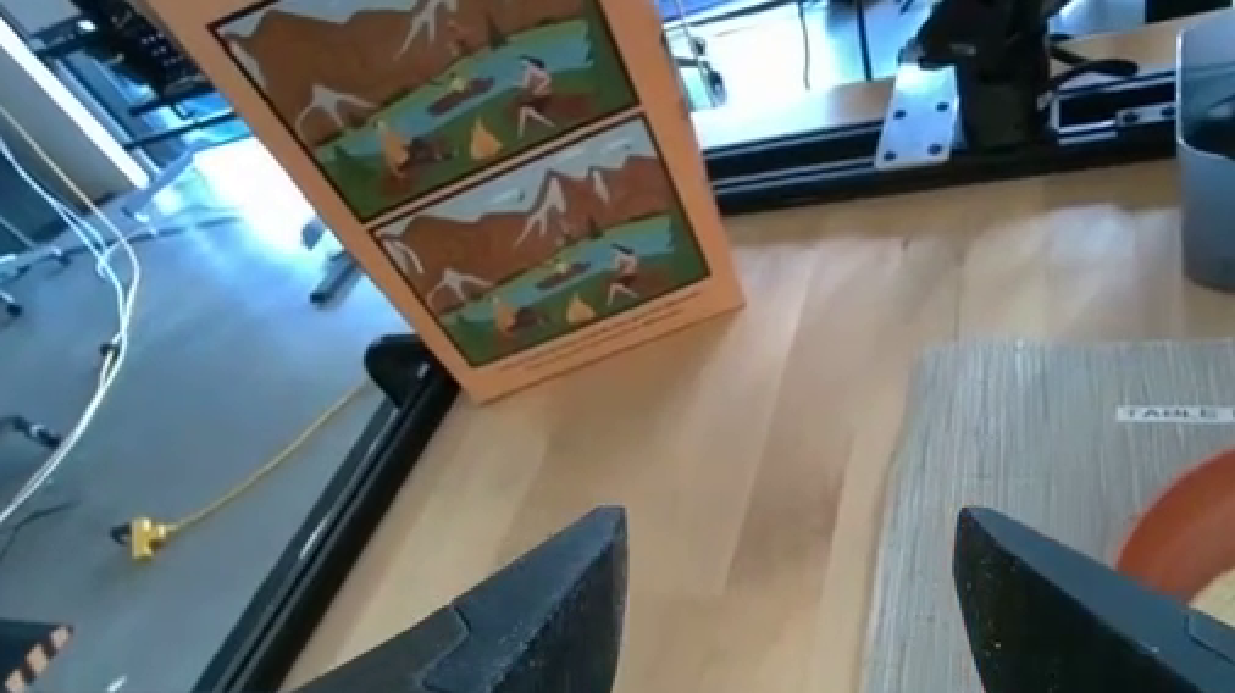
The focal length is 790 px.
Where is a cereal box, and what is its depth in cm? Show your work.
Location: (455, 150)
Endpoints: (293, 180), (661, 42)
Span in pixels = √((661 − 293)² + (180 − 42)²) = 393 px
True span ≈ 20.0 cm
Distance from the camera = focal length × true span ÷ span in pixels = 790 × 20.0 ÷ 393 = 40.2 cm
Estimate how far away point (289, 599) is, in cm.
44.1
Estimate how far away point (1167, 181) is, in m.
0.457
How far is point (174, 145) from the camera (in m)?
4.085
